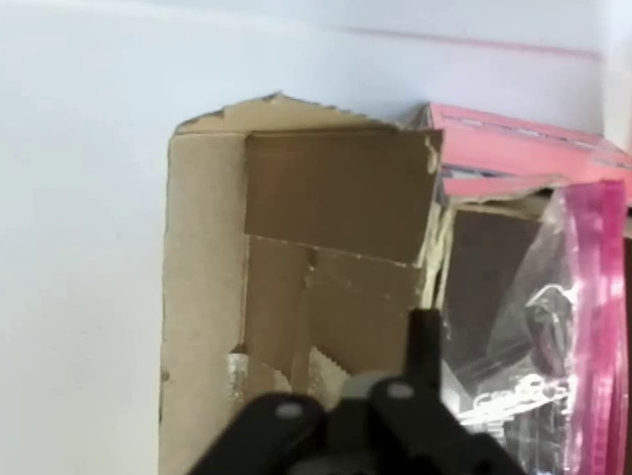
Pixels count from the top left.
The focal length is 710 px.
How much farther from the camera is point <118, 452> than point <240, 167>, in centimetres? Reply in plain English.
=> The gap is 21.9 centimeters.
How much farther from the camera is point <26, 244> than point <530, 21>, in centimetres? Reply in plain English.
=> The gap is 7.3 centimeters.
How much farther from the camera is point <61, 118> than point <185, 288>, in centimetres? Reply in plain English.
=> The gap is 14.5 centimeters.
In this picture, how far from the camera is point <266, 144>, in centimetres? Reply in plain English.
=> Close to 24.4 centimeters.
Give the 3D distance separating point <530, 21> and point <185, 288>. Answer in centimetres. Reply in plain English.
=> Looks like 22.6 centimeters.
